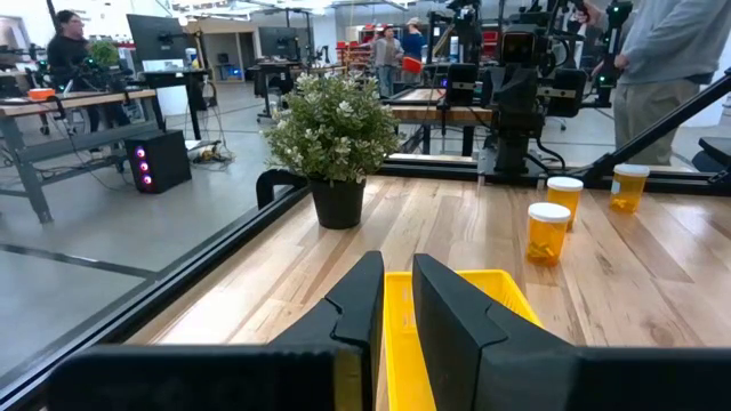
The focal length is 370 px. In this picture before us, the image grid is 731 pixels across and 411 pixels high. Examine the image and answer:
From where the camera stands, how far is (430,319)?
0.086 meters

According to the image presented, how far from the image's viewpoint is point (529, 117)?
2.163 feet

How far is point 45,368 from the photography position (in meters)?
0.296

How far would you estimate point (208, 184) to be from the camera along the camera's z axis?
3.325 m

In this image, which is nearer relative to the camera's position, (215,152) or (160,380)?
(160,380)

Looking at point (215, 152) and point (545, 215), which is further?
point (215, 152)

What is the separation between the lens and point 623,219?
55.2 centimetres

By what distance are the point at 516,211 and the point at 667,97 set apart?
1.272m

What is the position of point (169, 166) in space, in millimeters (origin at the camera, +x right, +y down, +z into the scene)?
(-1746, -376, 3237)

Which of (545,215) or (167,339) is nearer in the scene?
(167,339)

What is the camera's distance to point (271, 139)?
1.698 ft

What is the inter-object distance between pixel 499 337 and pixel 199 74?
13.958 feet

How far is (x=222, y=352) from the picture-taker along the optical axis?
35mm

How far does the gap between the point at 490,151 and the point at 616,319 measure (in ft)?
1.730

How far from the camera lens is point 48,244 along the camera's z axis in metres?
2.336

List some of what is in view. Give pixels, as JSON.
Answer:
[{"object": "basket", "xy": [495, 285]}]

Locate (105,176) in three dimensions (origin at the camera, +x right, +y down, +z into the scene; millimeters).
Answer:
(-2594, -321, 3623)

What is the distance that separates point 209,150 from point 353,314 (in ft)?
13.289
